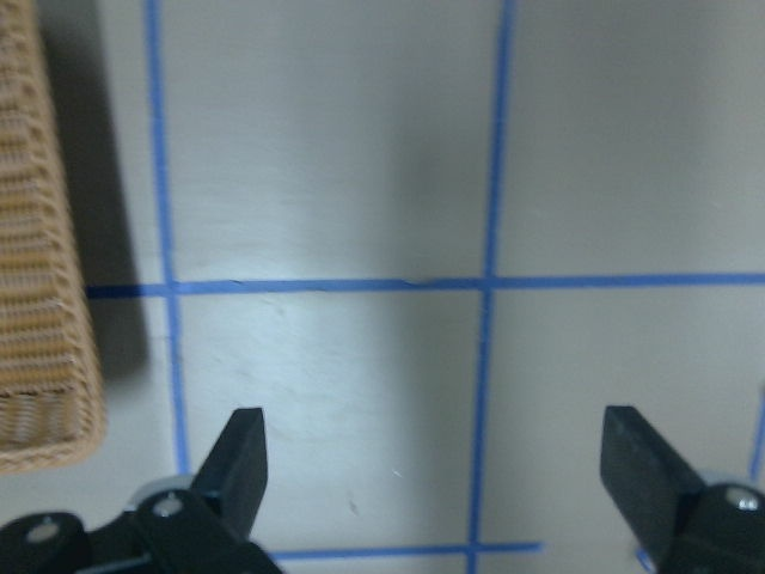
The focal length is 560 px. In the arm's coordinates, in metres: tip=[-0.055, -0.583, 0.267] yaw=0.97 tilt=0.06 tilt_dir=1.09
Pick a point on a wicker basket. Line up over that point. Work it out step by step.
Wicker basket: pixel (51, 403)
Where the gripper would land: (393, 265)
Error right in the picture ≈ -0.254 m
Error up in the picture ≈ -0.094 m
Picture right, in the arm's axes = (cos(yaw), sin(yaw)) = (cos(0.97), sin(0.97)) = (0.565, 0.825)
Picture up, in the arm's axes = (-sin(yaw), cos(yaw)) = (-0.825, 0.565)
Move = error right × picture right + error up × picture up = -0.254 × (0.565, 0.825) + (-0.094) × (-0.825, 0.565) = (-0.066, -0.263) m
Target = tip + move = (-0.055, -0.583) + (-0.066, -0.263) = (-0.121, -0.846) m
Distance to move = √((-0.066)² + (-0.263)²) = 0.271 m
Lined up already (within 0.02 m)? 0.271 ≥ 0.02, so no
